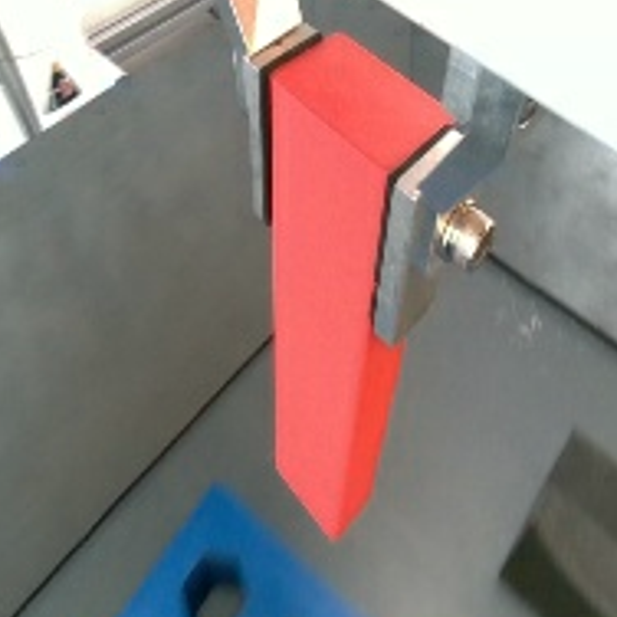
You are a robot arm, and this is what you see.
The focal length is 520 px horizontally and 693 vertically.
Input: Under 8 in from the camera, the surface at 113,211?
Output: No
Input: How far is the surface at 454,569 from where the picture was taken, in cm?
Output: About 38.5 cm
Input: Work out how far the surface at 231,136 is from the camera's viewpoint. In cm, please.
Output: About 47.2 cm
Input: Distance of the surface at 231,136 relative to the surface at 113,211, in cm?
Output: About 12.1 cm
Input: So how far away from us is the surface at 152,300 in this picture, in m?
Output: About 0.425 m
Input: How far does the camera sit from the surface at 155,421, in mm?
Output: About 423 mm
